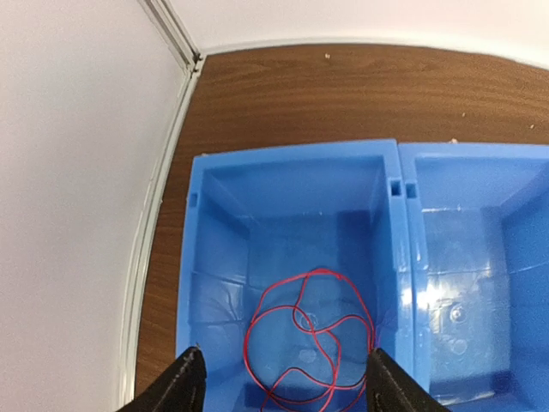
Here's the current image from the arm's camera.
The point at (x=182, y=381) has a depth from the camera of seventy-two millimetres.
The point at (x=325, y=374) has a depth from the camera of two hundred forty-eight millimetres.
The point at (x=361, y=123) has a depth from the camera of three hundred twenty-eight millimetres.
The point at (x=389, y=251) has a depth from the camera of one hundred eighty-one millimetres.
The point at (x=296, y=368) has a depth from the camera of two hundred fifty-five millimetres.
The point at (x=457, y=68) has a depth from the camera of three hundred twenty-eight millimetres.
